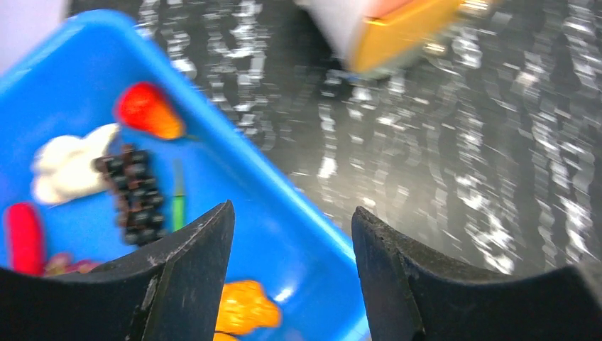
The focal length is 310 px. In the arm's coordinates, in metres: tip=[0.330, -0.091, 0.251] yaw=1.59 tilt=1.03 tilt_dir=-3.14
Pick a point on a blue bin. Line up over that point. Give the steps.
Blue bin: at (298, 207)
Where the gripper would land: (291, 216)
Error right in the image ≈ 0.006 m
Error up in the image ≈ 0.007 m
Image right, in the arm's axes = (cos(yaw), sin(yaw)) = (cos(1.59), sin(1.59)) = (-0.019, 1.000)
Image up, in the arm's axes = (-sin(yaw), cos(yaw)) = (-1.000, -0.019)
Move = error right * image right + error up * image up = 0.006 * (-0.019, 1.000) + 0.007 * (-1.000, -0.019) = (-0.007, 0.006) m
New position = tip + move = (0.330, -0.091) + (-0.007, 0.006) = (0.323, -0.085) m
Length of the move = sqrt((-0.007)^2 + 0.006^2) = 0.009 m
Lined up before the move (within 0.02 m)? 0.009 < 0.02, so yes
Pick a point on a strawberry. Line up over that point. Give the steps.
Strawberry: at (145, 112)
Where the gripper would land: (291, 216)
Error right in the image ≈ -0.169 m
Error up in the image ≈ 0.118 m
Image right, in the arm's axes = (cos(yaw), sin(yaw)) = (cos(1.59), sin(1.59)) = (-0.019, 1.000)
Image up, in the arm's axes = (-sin(yaw), cos(yaw)) = (-1.000, -0.019)
Move = error right * image right + error up * image up = -0.169 * (-0.019, 1.000) + 0.118 * (-1.000, -0.019) = (-0.115, -0.171) m
New position = tip + move = (0.330, -0.091) + (-0.115, -0.171) = (0.215, -0.262) m
Length of the move = sqrt((-0.115)^2 + (-0.171)^2) = 0.206 m
Lined up before the move (within 0.02 m)? 0.206 >= 0.02, so no
